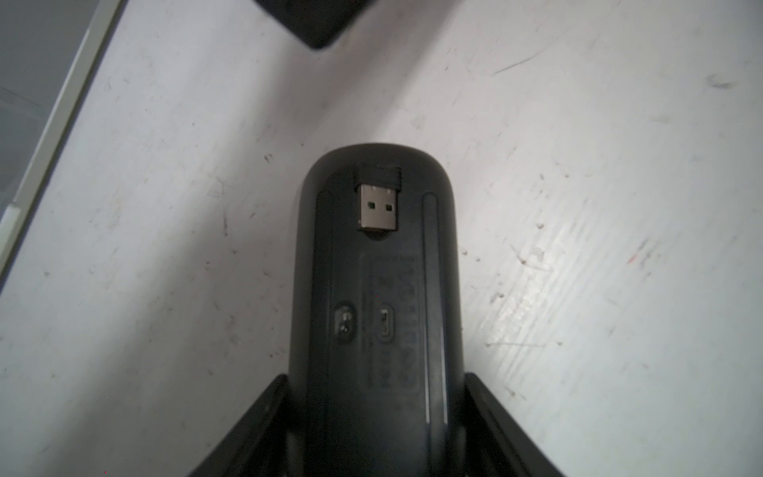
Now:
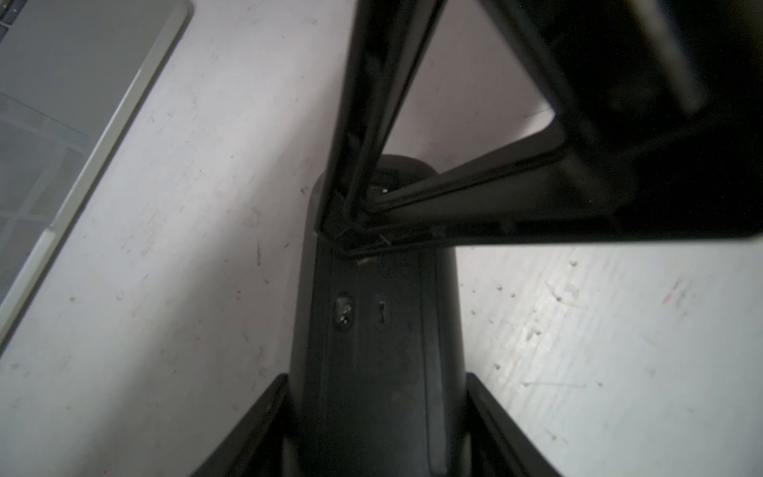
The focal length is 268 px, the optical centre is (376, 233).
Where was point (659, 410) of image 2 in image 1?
[615, 366]
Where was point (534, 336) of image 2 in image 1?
[498, 299]
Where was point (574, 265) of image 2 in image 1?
[540, 227]
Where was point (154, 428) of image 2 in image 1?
[135, 392]
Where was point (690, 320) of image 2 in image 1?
[652, 281]
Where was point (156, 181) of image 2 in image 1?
[118, 152]
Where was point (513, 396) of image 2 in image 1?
[476, 356]
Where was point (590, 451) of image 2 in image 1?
[547, 405]
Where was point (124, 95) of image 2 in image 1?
[77, 59]
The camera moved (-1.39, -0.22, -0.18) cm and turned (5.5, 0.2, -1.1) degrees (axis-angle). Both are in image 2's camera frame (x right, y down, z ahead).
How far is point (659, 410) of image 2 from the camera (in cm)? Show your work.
Match in image 1: (615, 366)
Lens distortion: small, but non-square pixels can throw off triangulation
Depth ~ 9.0 cm
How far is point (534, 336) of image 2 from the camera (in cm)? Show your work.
Match in image 1: (498, 299)
Lens distortion: small
With the camera's turn undone = (498, 299) rotated by (-5.5, -0.2, 1.1) degrees = (499, 329)
Parallax in x = 499 - 534 = -35 px
Pixels from centre = 499 - 376 = 123 px
Depth = (focal length * move right - pixels from centre * move ahead) / parallax = (268 * (-1.39) - 123 * (-0.18)) / (-35) = (-372.52 - (-22.14)) / (-35) = -350.38 / (-35) = 10.0 cm
